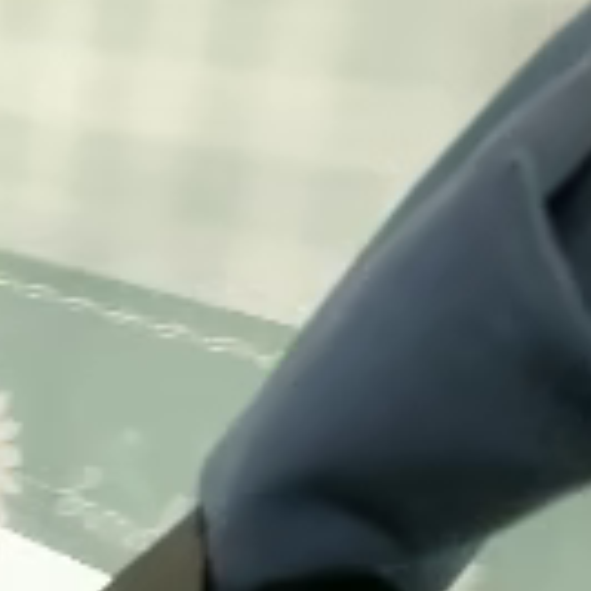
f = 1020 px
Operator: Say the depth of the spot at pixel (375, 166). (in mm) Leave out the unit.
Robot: 476
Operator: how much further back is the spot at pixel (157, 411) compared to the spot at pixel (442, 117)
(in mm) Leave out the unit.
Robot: 110
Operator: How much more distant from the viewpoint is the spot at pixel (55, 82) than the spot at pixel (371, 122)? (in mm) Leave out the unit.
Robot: 105
